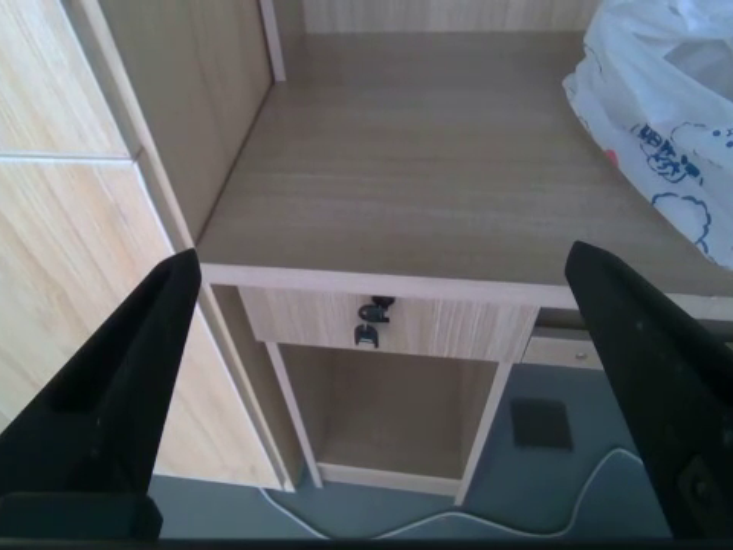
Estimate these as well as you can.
1. Who's closer to the camera, the spot at (367, 336) or the spot at (283, 353)?
the spot at (367, 336)
2. Who's closer to the camera, the spot at (455, 133) or the black handle at (370, 321)?
the black handle at (370, 321)
3. How far away from the viewer does the spot at (286, 141) sit?
21.9 inches
4. what is distance of the spot at (617, 171) to the camera
20.3 inches
5. What's the depth to the spot at (500, 347)?
20.5 inches
6. Compute the norm of the vector from the black handle at (370, 321) to the spot at (455, 133).
9.3 inches
7. depth of the spot at (516, 196)
19.4 inches
